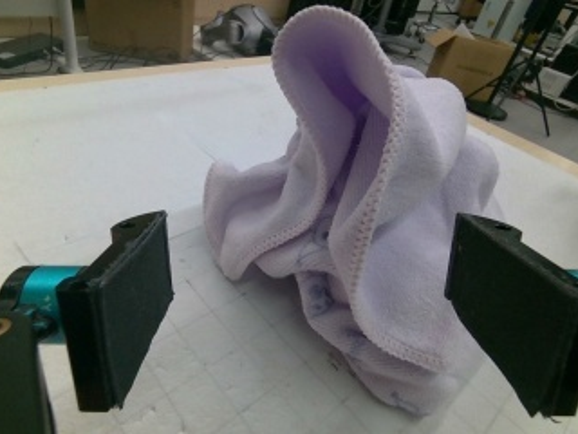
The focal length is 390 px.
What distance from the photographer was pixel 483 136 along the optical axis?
1.517 ft

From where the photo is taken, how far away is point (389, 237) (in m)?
0.157

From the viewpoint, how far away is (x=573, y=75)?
283.9cm

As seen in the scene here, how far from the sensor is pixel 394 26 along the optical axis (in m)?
3.695

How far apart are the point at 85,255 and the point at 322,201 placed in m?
0.131

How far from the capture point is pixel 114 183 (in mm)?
255

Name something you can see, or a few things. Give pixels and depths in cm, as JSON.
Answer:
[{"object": "cloth", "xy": [322, 311], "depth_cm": 17.4}]

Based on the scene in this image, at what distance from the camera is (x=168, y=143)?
308 mm

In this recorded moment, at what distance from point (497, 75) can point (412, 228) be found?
111.77 inches

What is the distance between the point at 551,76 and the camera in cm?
283.9

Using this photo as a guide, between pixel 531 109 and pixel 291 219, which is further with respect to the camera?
pixel 531 109

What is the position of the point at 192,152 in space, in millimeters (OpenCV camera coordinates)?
(-76, -50, 304)

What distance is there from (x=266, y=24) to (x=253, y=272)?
8.164 ft

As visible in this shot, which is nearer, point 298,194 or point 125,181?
point 298,194

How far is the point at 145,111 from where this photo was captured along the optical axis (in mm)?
344

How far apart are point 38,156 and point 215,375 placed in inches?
7.95

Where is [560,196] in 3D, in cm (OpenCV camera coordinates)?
(25.5, -2.0, 37.9)

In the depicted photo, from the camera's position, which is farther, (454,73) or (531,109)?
(531,109)
